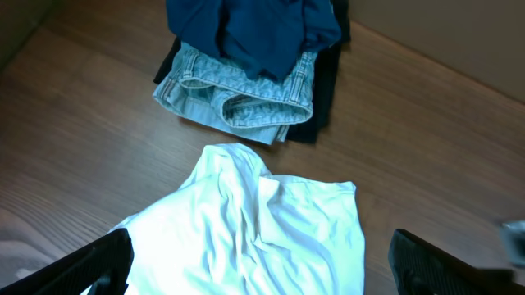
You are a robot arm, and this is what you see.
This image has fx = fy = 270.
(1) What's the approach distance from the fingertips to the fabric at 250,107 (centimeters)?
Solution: Counting only the direction the gripper points, the fabric at 250,107 is ahead of the jaw tips by 31.2cm.
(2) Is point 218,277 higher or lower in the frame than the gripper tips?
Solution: In the frame, point 218,277 appears lower than the gripper tips.
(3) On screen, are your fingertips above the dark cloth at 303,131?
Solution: No.
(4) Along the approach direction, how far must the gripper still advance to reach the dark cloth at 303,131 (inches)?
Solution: The gripper's remaining advance to be level with the dark cloth at 303,131 is 12.7in.
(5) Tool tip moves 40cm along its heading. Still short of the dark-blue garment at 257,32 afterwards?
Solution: No.
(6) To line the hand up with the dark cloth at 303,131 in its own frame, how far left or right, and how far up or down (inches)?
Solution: The alignment correction needed for the dark cloth at 303,131 in gripper coordinates is 2.5in right and 3.6in down.
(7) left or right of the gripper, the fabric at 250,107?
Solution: The fabric at 250,107 is positioned to the gripper's left.
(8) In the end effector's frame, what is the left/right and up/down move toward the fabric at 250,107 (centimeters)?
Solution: The sideways and vertical offset from the gripper's axis to the fabric at 250,107 is 1.9cm left and 4.9cm down.
